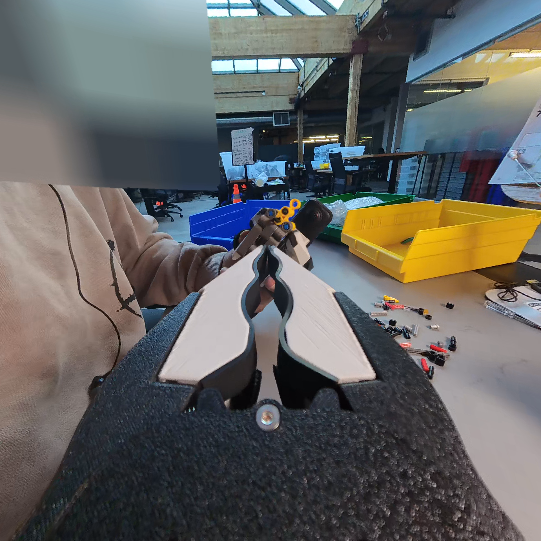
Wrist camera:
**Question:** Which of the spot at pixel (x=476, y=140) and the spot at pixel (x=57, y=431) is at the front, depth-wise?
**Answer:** the spot at pixel (x=57, y=431)

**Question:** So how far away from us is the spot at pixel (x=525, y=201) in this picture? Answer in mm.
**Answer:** Approximately 311 mm.

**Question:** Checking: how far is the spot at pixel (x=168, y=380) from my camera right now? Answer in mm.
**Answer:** Estimated at 63 mm.

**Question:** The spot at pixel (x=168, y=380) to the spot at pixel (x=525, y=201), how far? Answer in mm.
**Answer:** Best guess: 469 mm.

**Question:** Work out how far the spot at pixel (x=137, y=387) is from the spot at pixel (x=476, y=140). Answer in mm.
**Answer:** 5655 mm

